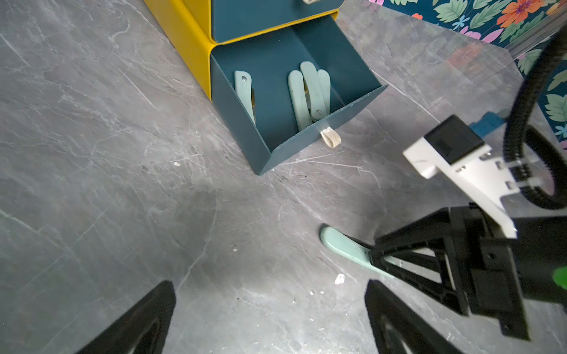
open bottom drawer in frame ... yes
